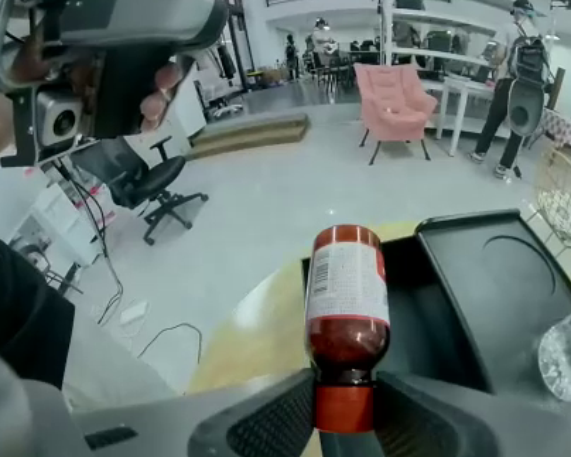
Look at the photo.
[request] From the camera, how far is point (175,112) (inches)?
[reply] 112.9 in
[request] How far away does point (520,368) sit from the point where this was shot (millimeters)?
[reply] 70 mm
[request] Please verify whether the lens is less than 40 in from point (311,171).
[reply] No
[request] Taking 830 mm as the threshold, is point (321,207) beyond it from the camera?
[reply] Yes
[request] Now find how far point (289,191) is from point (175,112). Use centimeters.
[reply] 230.4 cm
